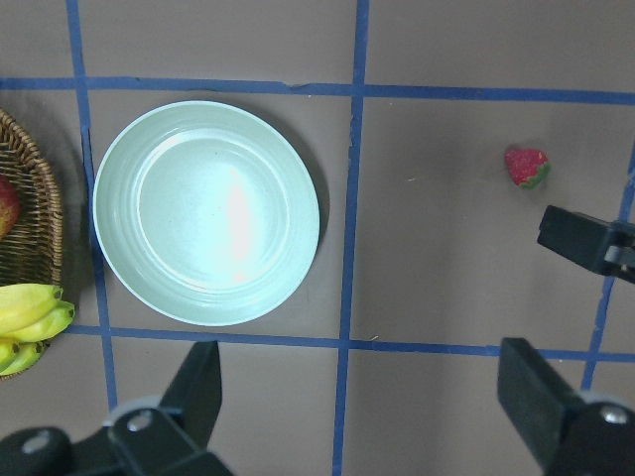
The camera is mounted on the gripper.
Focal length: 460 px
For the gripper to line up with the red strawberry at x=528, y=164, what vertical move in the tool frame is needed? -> up 0.051 metres
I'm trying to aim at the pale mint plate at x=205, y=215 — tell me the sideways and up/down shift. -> left 0.125 metres / up 0.004 metres
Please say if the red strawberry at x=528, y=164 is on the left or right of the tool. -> right
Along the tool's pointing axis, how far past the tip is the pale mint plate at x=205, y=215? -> 0.259 metres
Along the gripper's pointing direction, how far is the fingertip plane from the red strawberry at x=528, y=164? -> 0.229 metres
